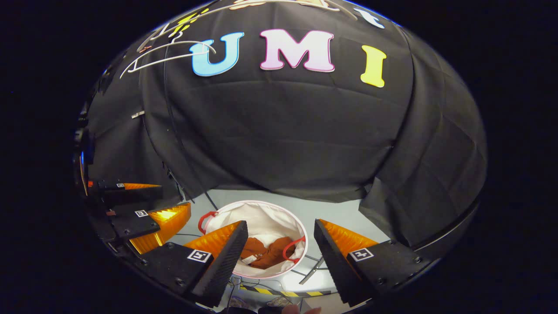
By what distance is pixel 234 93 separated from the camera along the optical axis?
21.86 inches

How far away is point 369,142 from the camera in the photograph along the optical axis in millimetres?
667

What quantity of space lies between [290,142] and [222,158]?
41.0cm

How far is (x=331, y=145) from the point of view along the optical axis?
68.9 centimetres

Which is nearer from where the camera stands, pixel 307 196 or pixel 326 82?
pixel 326 82

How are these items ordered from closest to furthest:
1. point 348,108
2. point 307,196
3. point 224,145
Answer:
point 348,108 < point 224,145 < point 307,196

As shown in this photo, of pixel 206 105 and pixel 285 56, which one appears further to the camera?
pixel 206 105

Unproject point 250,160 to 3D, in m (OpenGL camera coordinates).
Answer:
(-0.167, 0.002, -0.776)

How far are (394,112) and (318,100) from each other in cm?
47.3

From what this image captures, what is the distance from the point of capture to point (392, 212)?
638 mm

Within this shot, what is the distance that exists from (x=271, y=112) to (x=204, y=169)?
63.3 centimetres

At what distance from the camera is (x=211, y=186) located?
93.7 cm

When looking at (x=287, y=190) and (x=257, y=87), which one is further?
(x=287, y=190)

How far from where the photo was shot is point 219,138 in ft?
2.303

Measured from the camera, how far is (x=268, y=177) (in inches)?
33.37

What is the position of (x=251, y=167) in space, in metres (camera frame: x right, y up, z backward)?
(-0.165, -0.044, -0.805)

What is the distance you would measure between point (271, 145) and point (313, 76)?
1.425 ft

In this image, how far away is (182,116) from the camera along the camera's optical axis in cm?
63.3

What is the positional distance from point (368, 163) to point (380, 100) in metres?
0.442

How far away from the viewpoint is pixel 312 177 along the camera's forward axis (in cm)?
83.1

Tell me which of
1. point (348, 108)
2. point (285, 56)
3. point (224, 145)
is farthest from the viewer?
point (224, 145)

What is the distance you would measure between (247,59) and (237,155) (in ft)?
1.909

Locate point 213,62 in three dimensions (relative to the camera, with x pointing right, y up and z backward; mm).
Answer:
(-316, 534, -450)
